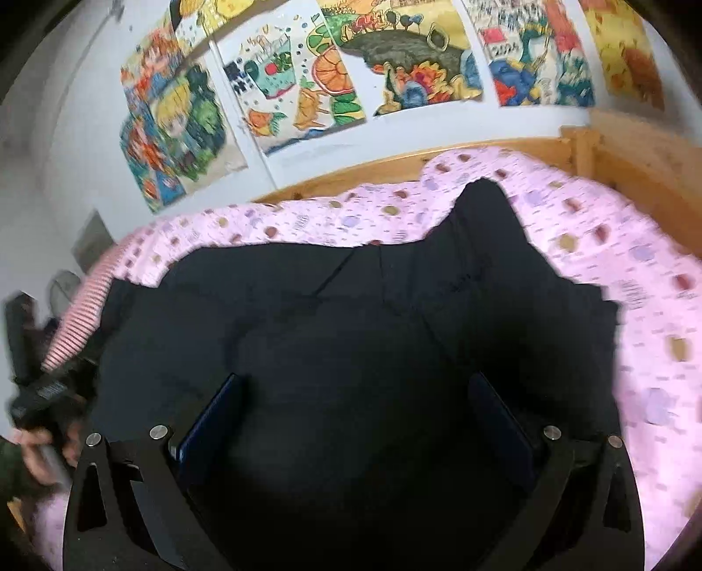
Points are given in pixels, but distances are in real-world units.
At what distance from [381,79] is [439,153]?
200mm

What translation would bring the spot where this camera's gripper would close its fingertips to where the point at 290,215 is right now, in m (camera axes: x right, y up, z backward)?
(-0.086, 0.147, -0.218)

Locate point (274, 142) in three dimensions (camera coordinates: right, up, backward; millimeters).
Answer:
(-185, 363, -544)

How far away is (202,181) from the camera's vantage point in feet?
2.12

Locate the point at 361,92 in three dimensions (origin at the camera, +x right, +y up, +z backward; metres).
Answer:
(0.016, 0.420, -0.443)

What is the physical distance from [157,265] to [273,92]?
44.3cm

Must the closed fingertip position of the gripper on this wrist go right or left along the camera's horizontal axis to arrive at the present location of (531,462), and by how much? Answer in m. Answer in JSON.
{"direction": "right", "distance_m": 0.048}

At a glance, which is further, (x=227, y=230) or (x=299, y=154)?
(x=299, y=154)

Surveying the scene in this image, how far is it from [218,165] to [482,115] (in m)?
0.66

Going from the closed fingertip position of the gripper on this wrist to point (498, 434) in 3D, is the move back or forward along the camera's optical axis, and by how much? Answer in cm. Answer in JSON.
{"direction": "back", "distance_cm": 5.4}

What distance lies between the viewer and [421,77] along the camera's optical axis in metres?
0.40

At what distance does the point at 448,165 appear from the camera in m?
0.32

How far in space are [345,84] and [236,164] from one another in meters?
0.34

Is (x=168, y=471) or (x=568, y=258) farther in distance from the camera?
(x=568, y=258)

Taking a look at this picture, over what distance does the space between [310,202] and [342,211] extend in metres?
0.07

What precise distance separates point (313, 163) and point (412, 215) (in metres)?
0.40

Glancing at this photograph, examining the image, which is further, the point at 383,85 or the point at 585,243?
the point at 383,85

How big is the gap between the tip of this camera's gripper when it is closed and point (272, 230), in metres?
0.26

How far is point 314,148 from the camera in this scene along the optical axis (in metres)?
0.54

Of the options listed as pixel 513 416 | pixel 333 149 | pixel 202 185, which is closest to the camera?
pixel 513 416

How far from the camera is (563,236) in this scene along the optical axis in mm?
156

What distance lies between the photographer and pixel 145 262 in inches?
13.60

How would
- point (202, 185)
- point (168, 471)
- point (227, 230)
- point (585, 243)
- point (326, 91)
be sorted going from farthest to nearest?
1. point (202, 185)
2. point (326, 91)
3. point (227, 230)
4. point (585, 243)
5. point (168, 471)

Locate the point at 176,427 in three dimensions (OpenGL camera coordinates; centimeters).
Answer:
(-5.7, -4.1, -6.6)

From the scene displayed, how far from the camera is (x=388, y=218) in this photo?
27.9 centimetres

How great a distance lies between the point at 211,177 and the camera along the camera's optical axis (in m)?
0.63

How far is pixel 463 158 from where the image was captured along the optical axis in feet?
1.04
